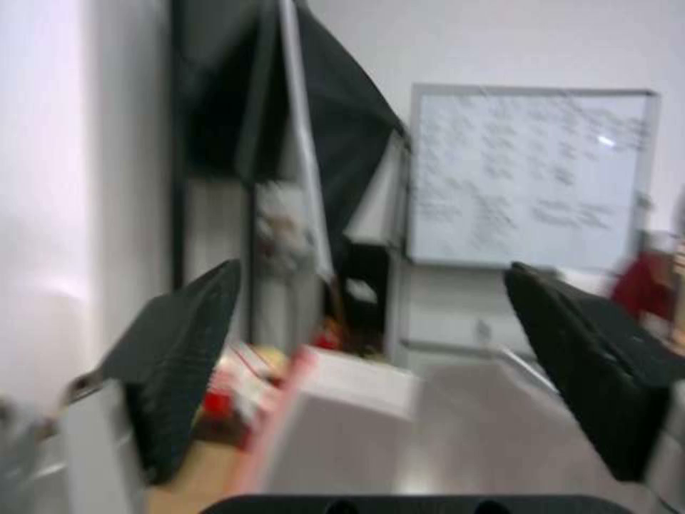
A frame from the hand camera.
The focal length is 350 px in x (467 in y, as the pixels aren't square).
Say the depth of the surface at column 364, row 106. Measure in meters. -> 1.173
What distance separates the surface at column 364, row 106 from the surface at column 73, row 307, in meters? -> 0.906
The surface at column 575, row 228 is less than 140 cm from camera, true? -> nope
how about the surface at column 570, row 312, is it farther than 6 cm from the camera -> yep
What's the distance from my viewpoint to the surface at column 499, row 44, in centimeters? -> 225.5
